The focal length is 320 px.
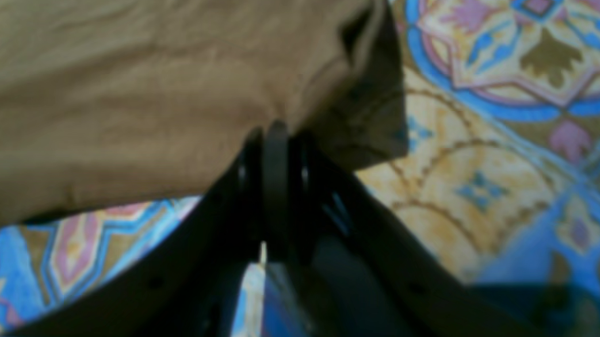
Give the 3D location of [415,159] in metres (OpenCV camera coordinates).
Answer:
(0.037, -0.003, 0.104)

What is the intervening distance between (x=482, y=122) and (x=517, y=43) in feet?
0.10

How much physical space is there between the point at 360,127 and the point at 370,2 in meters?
0.05

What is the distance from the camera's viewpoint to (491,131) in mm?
100

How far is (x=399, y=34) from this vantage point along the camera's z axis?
0.12 metres

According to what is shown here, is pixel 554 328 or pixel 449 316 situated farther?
pixel 554 328

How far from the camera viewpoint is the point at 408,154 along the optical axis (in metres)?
0.10

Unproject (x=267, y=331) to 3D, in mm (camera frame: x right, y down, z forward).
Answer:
(-11, 52, 99)

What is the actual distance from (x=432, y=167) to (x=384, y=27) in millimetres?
56

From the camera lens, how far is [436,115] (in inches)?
4.17

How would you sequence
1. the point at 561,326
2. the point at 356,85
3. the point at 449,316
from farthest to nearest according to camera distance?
the point at 356,85
the point at 561,326
the point at 449,316

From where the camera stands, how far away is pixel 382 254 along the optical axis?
66 mm

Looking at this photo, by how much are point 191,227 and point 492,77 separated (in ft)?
0.34

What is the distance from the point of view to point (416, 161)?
0.10 meters

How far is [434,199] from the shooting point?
9.9 centimetres

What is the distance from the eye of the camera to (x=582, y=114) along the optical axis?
0.10 metres

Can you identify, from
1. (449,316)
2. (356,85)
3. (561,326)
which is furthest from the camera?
(356,85)

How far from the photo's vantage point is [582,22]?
0.336 ft

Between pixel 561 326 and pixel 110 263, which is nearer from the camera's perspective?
pixel 561 326

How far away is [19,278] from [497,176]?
194 mm

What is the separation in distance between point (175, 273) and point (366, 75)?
93 mm

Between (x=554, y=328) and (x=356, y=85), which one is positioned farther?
(x=356, y=85)

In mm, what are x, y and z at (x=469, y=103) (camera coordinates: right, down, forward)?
(54, -21, 104)
